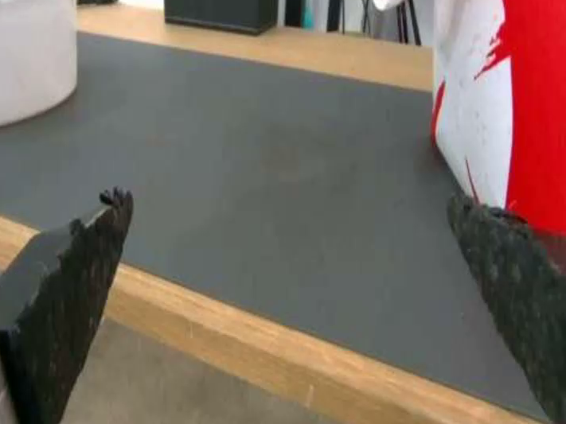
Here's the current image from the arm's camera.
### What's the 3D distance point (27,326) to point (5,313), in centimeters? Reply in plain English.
A string stretched from point (27,326) to point (5,313) would measure 0.5 cm.

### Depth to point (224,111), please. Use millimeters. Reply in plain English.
Point (224,111) appears at a camera distance of 430 mm.

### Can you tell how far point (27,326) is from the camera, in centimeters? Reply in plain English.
Measured from the camera, point (27,326) is 7.1 cm away.

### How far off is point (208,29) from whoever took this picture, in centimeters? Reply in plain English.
From the lens, point (208,29) is about 73.5 cm away.

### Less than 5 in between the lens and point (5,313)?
Yep

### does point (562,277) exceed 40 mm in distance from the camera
Yep

